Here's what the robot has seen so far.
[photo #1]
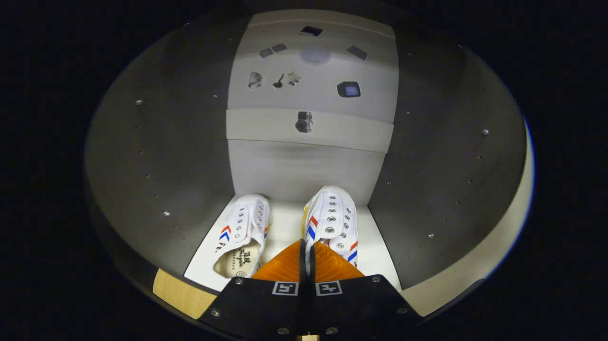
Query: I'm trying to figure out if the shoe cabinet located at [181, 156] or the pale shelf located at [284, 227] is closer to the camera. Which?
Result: the shoe cabinet
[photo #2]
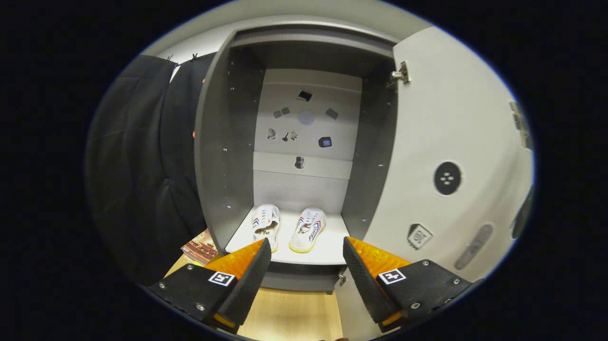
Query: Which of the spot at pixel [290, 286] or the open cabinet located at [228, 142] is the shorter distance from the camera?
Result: the open cabinet located at [228, 142]
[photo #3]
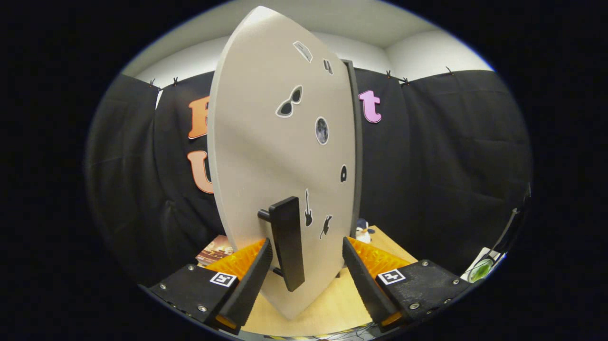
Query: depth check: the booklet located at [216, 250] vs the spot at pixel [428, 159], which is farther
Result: the spot at pixel [428, 159]
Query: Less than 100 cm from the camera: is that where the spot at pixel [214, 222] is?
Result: yes
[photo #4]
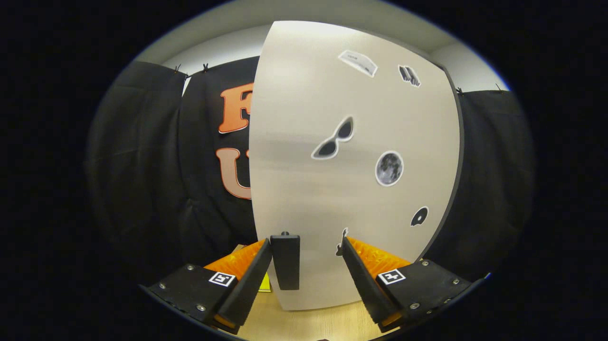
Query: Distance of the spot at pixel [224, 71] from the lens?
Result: 57.6 cm
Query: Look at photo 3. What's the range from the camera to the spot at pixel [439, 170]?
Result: 81.3 cm
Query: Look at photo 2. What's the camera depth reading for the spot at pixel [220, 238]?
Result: 31.3 cm
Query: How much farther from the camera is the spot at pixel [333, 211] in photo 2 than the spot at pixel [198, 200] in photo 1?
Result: 39.3 cm
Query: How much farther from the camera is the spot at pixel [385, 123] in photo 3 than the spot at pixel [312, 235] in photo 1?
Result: 77.4 cm
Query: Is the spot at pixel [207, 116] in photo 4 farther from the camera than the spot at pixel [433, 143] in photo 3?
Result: no
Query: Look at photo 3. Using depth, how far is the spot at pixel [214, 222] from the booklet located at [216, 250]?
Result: 25.1 cm
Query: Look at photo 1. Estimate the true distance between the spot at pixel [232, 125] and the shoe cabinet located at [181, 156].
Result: 15.8 cm
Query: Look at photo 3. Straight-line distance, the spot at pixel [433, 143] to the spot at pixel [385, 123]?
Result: 40.9 cm
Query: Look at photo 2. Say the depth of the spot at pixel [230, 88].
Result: 26.1 cm
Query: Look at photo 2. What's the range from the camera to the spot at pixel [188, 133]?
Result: 60.2 cm
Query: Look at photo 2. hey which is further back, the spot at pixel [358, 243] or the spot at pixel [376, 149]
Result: the spot at pixel [376, 149]
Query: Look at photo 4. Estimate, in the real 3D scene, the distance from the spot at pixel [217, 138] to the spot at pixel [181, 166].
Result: 31.0 cm
